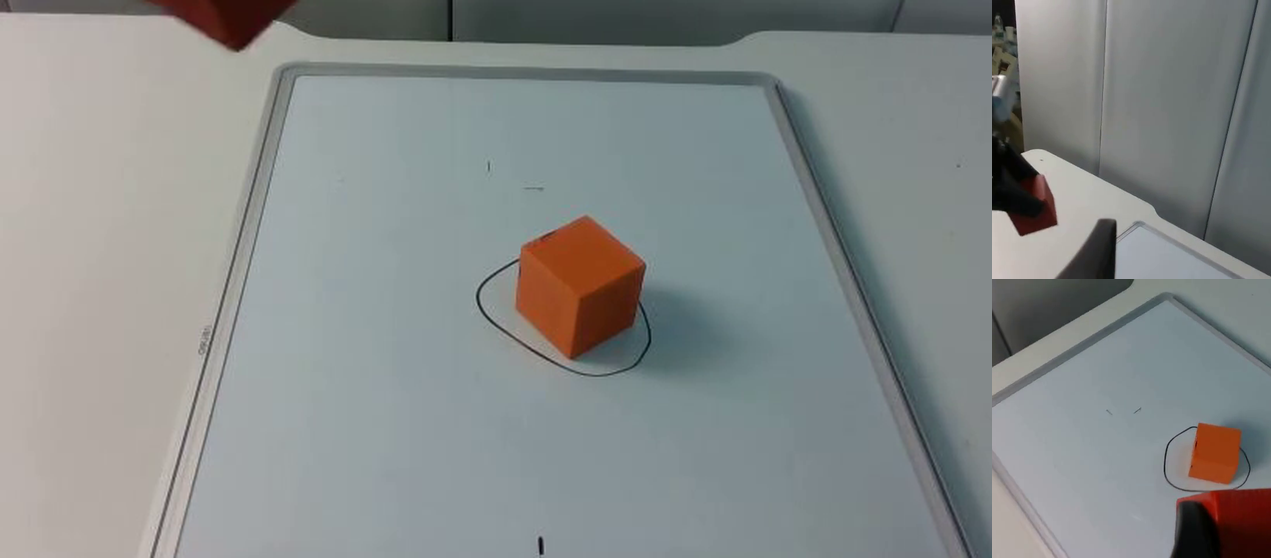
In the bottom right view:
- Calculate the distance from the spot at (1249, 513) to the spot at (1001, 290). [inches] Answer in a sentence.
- The real-world distance between the spot at (1249, 513) and the spot at (1001, 290) is approximately 21.9 in.
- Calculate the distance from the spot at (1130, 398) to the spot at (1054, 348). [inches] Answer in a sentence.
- The real-world distance between the spot at (1130, 398) and the spot at (1054, 348) is approximately 6.3 in.
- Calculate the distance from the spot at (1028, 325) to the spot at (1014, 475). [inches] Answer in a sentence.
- The real-world distance between the spot at (1028, 325) and the spot at (1014, 475) is approximately 11.8 in.
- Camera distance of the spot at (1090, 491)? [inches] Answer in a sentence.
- Looking through the camera, the spot at (1090, 491) is about 17.2 in away.
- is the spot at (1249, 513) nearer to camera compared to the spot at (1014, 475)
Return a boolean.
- true
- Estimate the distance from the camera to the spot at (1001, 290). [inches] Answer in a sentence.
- From the viewpoint of this photo, the spot at (1001, 290) is 22.1 in away.
